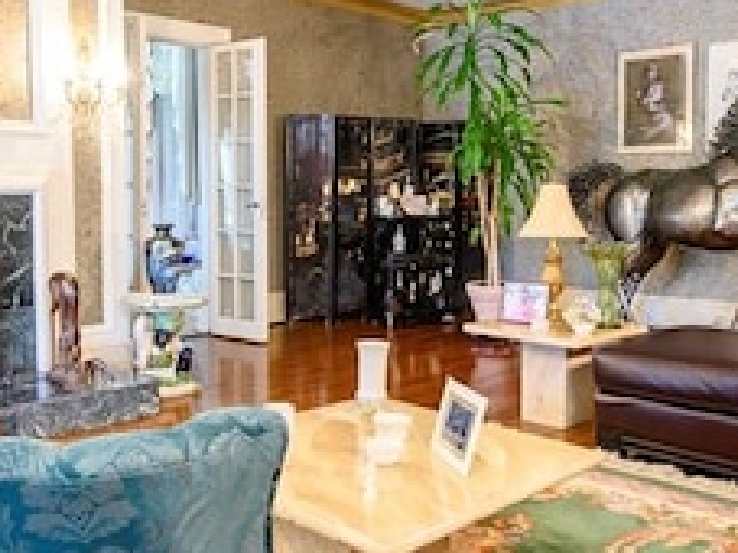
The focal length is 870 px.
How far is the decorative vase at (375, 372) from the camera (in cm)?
239.2
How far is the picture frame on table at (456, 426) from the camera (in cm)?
228.5
